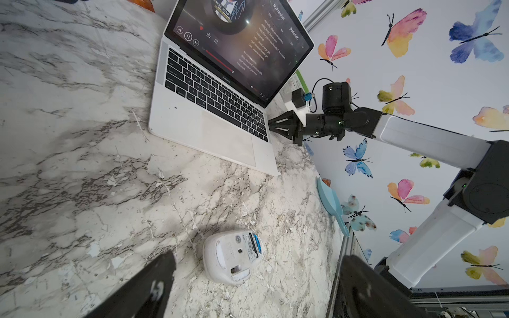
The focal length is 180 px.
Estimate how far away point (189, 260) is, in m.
0.23
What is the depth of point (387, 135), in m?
0.40
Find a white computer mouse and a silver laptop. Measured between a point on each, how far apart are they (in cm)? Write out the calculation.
White computer mouse: pixel (232, 248), depth ≈ 24.6 cm
Silver laptop: pixel (236, 47), depth ≈ 39.3 cm
Difference in the image plane ≈ 35.0 cm
Depth difference = 39.3 - 24.6 = 14.7 cm
Distance = sqrt(difference in the image plane^2 + depth difference^2) = sqrt(35.0^2 + 14.7^2) = 38.0 cm
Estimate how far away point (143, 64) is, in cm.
29.5
